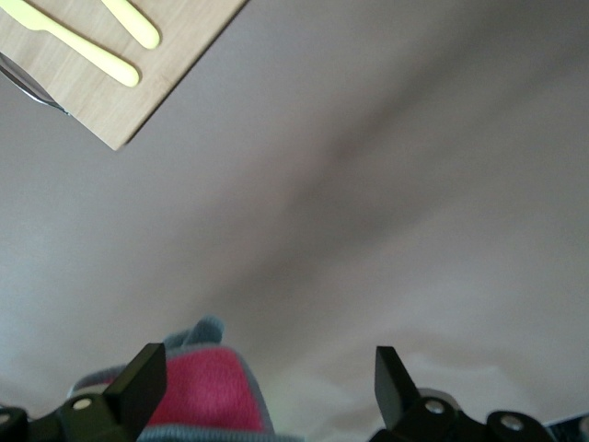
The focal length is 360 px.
1. What about the wooden board at pixel column 113, row 110, within 160 millimeters of the jaw tips? Write 1 for yes and 0 for no.
0
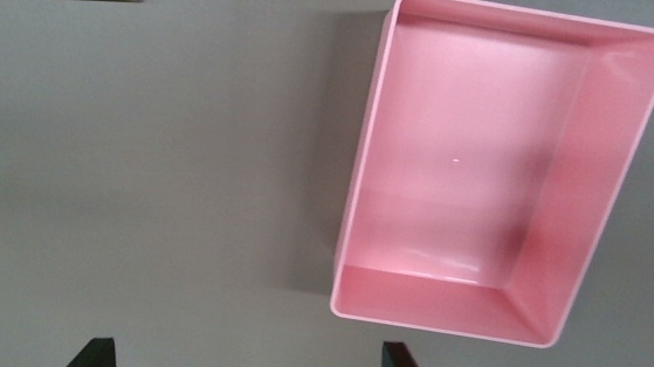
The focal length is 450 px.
2. What about the pink bin at pixel column 507, row 113, within 200 millimeters of the jaw tips? Write 1 for yes and 0 for no.
0
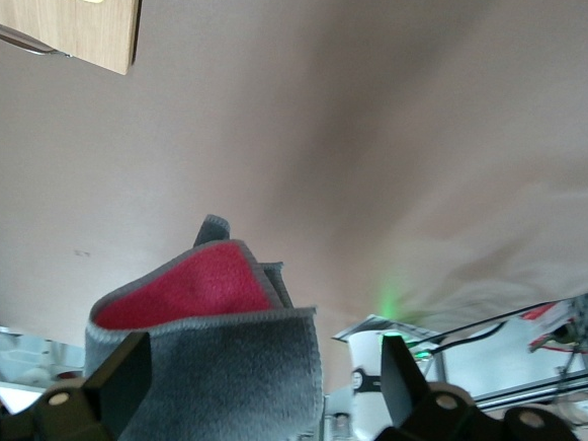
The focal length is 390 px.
3. What about the grey cloth at pixel column 237, row 377, within 50 millimeters of the jaw tips? Write 1 for yes and 0 for no.
1
